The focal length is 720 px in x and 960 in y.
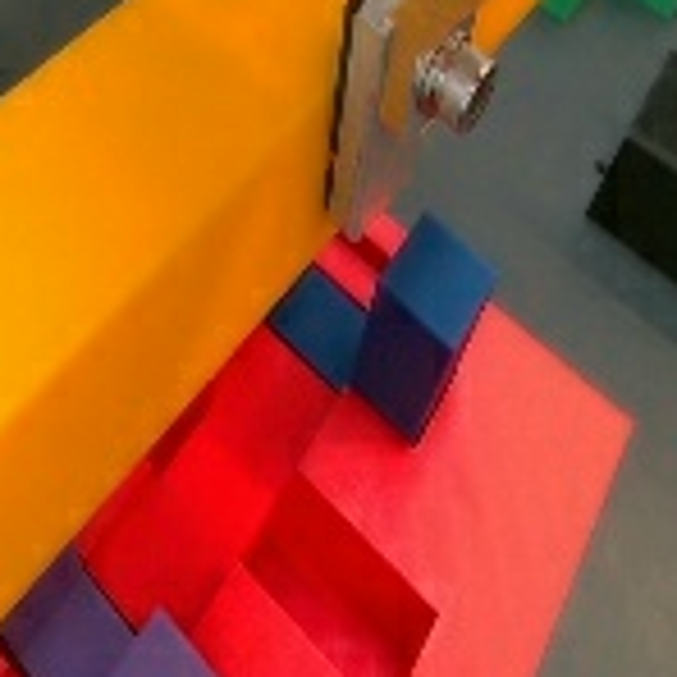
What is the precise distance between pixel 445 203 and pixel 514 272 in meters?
0.05

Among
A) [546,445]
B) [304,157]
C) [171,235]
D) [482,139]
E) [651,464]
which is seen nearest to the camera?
[171,235]

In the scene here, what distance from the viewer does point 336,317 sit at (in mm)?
308

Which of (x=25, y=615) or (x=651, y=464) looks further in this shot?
(x=651, y=464)

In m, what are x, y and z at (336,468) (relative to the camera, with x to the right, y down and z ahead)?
(-0.002, 0.036, 0.272)

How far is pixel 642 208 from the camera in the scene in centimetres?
39.1

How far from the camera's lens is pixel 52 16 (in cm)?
38.2

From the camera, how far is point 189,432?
0.28 metres

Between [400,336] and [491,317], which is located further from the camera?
[491,317]

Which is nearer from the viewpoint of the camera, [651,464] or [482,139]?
[651,464]

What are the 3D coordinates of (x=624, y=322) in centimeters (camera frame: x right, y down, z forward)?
(14.4, -0.7, 38.9)

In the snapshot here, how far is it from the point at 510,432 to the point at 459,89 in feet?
0.60

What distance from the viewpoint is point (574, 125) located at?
441 millimetres

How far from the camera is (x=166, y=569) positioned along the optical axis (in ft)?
0.84

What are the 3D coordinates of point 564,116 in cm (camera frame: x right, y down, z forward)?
(13.4, -10.1, 44.4)

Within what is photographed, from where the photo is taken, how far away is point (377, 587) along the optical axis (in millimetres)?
279

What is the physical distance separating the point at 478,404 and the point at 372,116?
176 millimetres

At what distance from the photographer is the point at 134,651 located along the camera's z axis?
182mm

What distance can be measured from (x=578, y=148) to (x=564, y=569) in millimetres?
224

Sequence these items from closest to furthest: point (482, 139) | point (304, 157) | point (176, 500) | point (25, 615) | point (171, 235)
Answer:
point (171, 235), point (304, 157), point (25, 615), point (176, 500), point (482, 139)

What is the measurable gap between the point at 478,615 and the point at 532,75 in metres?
0.28

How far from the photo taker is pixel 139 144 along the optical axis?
12.1cm

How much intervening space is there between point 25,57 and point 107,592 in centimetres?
24.1
